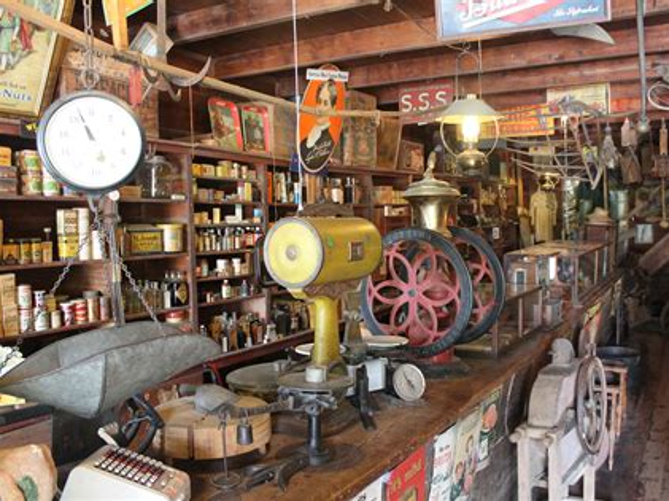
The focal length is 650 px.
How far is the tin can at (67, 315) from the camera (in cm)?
385.4
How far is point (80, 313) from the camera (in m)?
3.900
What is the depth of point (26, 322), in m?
3.648
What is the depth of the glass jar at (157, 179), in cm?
434.8
